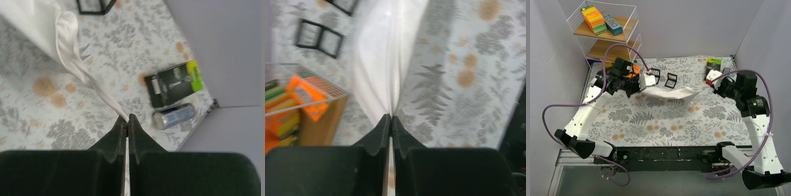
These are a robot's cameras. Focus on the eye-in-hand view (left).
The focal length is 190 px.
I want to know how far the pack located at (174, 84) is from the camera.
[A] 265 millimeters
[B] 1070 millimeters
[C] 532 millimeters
[C]
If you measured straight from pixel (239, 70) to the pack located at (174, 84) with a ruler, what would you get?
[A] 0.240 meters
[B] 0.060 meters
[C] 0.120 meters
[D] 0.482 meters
[A]
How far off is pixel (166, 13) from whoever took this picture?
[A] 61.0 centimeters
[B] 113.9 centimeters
[A]
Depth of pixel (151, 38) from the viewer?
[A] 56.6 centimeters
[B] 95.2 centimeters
[A]
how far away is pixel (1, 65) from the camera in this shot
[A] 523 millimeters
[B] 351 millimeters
[B]
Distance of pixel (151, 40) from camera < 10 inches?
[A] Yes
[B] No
[B]
